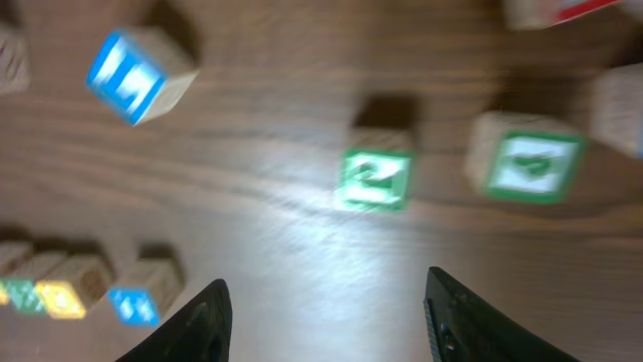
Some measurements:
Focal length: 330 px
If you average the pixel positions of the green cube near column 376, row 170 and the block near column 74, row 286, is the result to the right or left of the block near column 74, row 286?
Right.
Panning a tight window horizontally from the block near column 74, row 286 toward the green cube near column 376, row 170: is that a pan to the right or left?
Right.
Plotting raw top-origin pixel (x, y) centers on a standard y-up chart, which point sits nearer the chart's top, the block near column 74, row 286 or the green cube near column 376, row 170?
The block.
